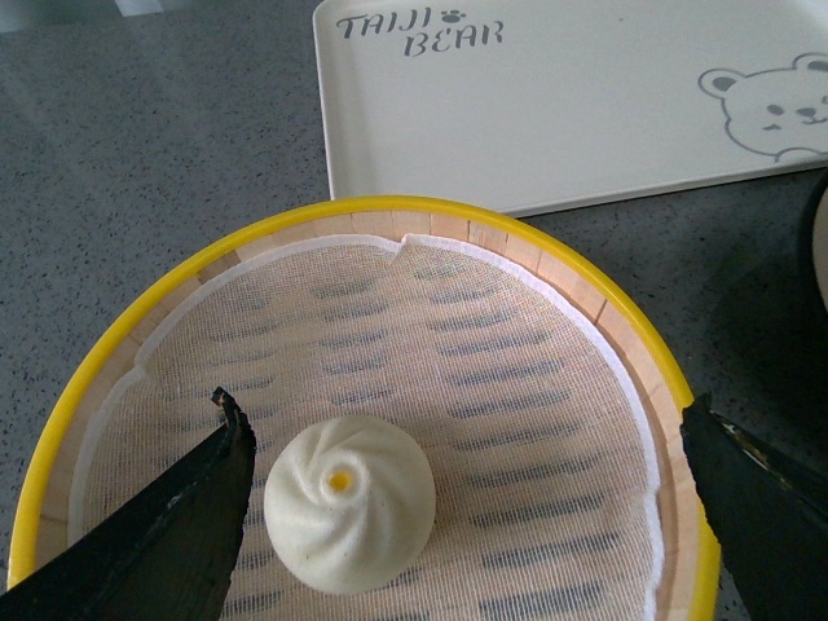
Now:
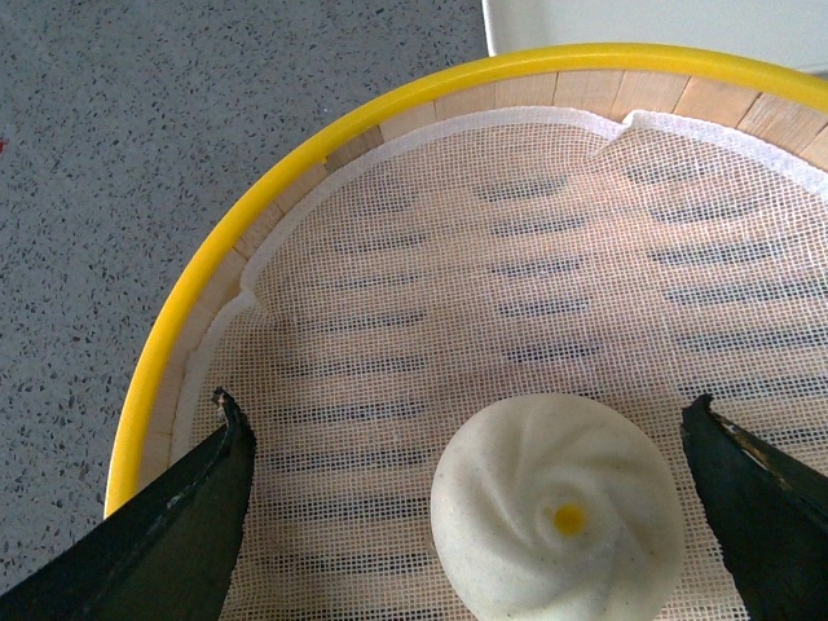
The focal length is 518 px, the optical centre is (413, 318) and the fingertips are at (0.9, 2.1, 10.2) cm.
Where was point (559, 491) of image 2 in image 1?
[335, 465]
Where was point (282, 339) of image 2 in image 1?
[168, 404]
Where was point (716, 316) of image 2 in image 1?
[470, 361]
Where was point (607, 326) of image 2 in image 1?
[399, 375]
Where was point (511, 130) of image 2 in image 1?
[331, 250]
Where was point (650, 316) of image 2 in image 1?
[428, 365]
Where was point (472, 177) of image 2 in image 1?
[308, 283]
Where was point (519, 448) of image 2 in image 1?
[316, 445]
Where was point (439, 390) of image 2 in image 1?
[282, 429]
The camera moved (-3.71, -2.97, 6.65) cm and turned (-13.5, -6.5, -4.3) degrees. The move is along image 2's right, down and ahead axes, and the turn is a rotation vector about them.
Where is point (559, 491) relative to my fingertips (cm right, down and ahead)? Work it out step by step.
Same point in image 1: (335, 465)
Lens distortion: small
With the camera's turn undone = (335, 465) rotated by (13.5, 6.5, 4.3) degrees = (390, 335)
Disparity in x = 390 - 559 = -169 px
Pixels from centre = 390 - 413 = -23 px
Depth = (focal length * move right - pixels from centre * move ahead) / disparity = (518 * (-3.71) - (-23) * 6.65) / (-169) = (-1921.78 - (-152.95)) / (-169) = -1768.83 / (-169) = 10.5 cm
Right of the camera = (x - centre x) * depth / focal length = (559 - 413) * 10.5 / 518 = 3.0 cm
Down from the camera = (y - centre y) * depth / focal length = (491 - 318) * 10.5 / 518 = 3.5 cm
From the fingertips = (right, down, depth) - fingertips = (3.0, 3.5, 10.5) - (0.9, 2.1, 10.2) = (2.1, 1.4, 0.3) cm
Between the fingers? maybe
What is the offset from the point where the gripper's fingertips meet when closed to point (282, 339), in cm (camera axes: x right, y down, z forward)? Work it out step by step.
Same point in image 1: (168, 404)
Lens distortion: small
With the camera's turn undone = (168, 404) rotated by (13.5, 6.5, 4.3) degrees = (237, 265)
Disparity in y = 265 - 339 = -74 px
Pixels from centre = 265 - 318 = -53 px
Depth = (focal length * move down - pixels from centre * move ahead) / disparity = (518 * (-2.97) - (-53) * 6.65) / (-74) = (-1538.46 - (-352.45)) / (-74) = -1186.01 / (-74) = 16.0 cm
Right of the camera = (x - centre x) * depth / focal length = (282 - 413) * 16.0 / 518 = -4.0 cm
Down from the camera = (y - centre y) * depth / focal length = (339 - 318) * 16.0 / 518 = 0.6 cm
From the fingertips = (right, down, depth) - fingertips = (-4.0, 0.6, 16.0) - (0.9, 2.1, 10.2) = (-4.9, -1.5, 5.8) cm
Between the fingers? no
